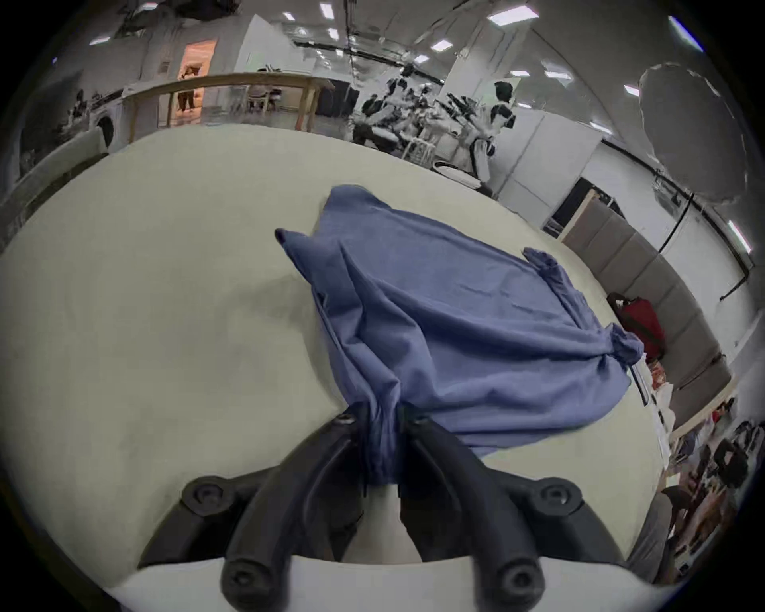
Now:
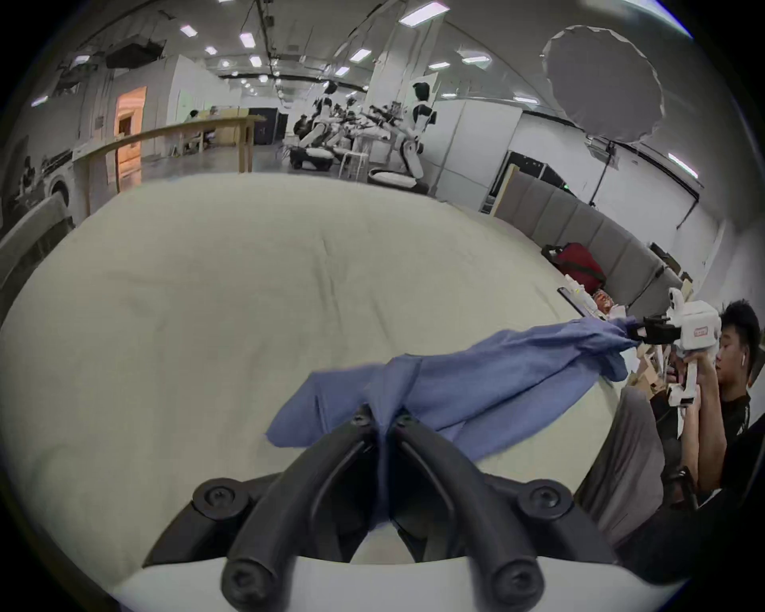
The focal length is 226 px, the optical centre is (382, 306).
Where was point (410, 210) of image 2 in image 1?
[483, 212]
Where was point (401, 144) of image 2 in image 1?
[472, 142]
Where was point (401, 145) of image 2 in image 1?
[473, 142]
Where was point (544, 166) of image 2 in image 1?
[611, 201]
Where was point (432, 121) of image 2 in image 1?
[509, 124]
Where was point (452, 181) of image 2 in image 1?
[516, 192]
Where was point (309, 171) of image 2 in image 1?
[371, 148]
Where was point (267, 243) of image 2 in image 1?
[273, 213]
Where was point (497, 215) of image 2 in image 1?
[565, 242]
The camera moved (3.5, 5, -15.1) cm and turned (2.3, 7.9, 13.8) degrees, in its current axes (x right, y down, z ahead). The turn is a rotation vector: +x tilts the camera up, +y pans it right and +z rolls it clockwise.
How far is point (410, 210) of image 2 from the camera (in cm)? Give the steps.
Same point in image 1: (483, 212)
Lens distortion: too large to triangulate
Estimated depth: about 72.6 cm
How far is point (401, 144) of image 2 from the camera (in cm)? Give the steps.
Same point in image 1: (472, 142)
Lens distortion: too large to triangulate
Estimated depth: about 214.7 cm
